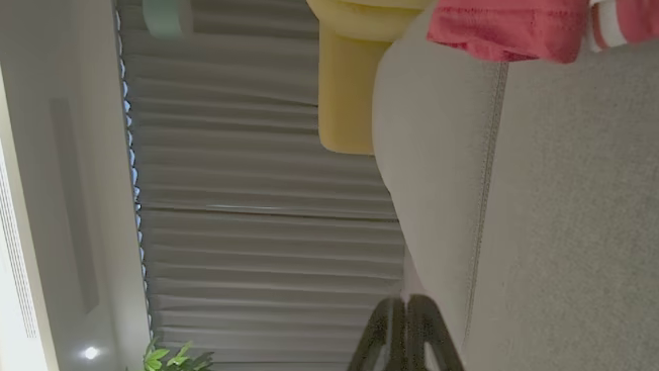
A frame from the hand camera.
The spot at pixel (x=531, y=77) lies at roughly 32.1 centimeters from the camera.
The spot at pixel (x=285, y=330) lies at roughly 417.3 centimeters from the camera.
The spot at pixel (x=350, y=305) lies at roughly 411.3 centimeters from the camera.
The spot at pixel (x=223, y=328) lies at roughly 418.4 centimeters from the camera.
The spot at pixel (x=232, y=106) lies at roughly 384.1 centimeters from the camera.
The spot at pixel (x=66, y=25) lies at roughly 372.1 centimeters from the camera.
